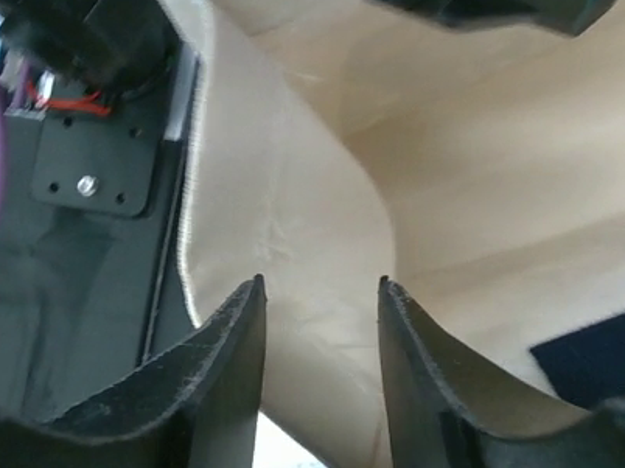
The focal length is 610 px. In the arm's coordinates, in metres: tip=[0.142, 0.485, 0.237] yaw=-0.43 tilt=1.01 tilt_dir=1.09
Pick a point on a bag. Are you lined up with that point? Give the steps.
Bag: at (546, 182)
Going straight down, the gripper lands at: (297, 302)
Error right in the picture ≈ 0.156 m
Error up in the picture ≈ 0.073 m
Picture right, in the arm's axes = (cos(yaw), sin(yaw)) = (cos(-0.43), sin(-0.43)) = (0.909, -0.417)
Picture up, in the arm's axes = (-sin(yaw), cos(yaw)) = (0.417, 0.909)
Move = error right × picture right + error up × picture up = 0.156 × (0.909, -0.417) + 0.073 × (0.417, 0.909) = (0.172, 0.001) m
Target = tip + move = (0.142, 0.485) + (0.172, 0.001) = (0.314, 0.486) m
Length of the move = √(0.172² + 0.001²) = 0.172 m
Lined up (within 0.02 m)? 0.172 ≥ 0.02, so no
